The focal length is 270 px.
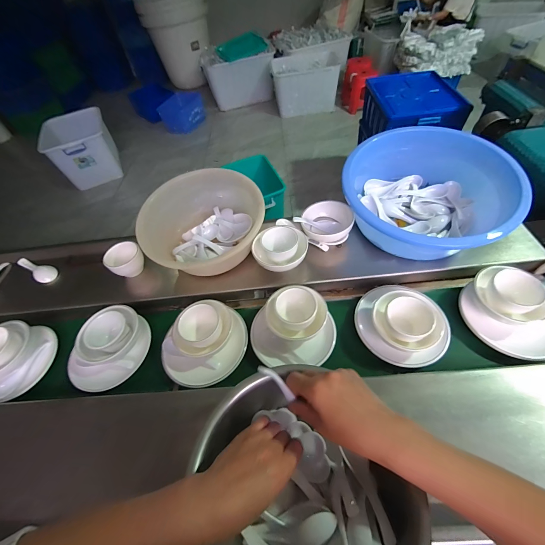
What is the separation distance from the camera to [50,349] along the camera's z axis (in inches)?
22.46

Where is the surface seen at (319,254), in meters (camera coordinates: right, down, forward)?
(0.110, -0.042, 0.621)

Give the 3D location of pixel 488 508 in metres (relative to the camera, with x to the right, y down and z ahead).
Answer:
(0.180, 0.197, 0.223)

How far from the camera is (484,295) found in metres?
0.491

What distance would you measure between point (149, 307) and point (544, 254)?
0.811m

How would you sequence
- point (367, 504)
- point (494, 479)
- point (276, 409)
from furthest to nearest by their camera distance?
1. point (276, 409)
2. point (367, 504)
3. point (494, 479)

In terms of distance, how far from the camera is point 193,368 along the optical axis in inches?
19.68

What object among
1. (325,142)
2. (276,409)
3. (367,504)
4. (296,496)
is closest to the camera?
(367,504)

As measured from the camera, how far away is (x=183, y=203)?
25.53 inches

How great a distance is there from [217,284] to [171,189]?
0.245 m

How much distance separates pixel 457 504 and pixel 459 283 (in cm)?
43.5

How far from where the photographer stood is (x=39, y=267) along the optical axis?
66.7 cm

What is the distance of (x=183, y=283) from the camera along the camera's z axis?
60.2 centimetres

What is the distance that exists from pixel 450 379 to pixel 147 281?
0.620m

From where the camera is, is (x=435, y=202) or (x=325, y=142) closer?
(x=435, y=202)

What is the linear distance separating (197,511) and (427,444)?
0.218 metres

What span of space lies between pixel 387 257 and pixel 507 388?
292 millimetres

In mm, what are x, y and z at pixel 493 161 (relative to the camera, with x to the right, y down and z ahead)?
(437, -220, 528)

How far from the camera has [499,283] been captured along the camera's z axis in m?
0.496

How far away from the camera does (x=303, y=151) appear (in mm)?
2483

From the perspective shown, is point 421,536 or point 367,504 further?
point 367,504

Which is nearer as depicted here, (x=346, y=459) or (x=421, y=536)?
(x=421, y=536)

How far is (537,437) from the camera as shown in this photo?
36.6 centimetres
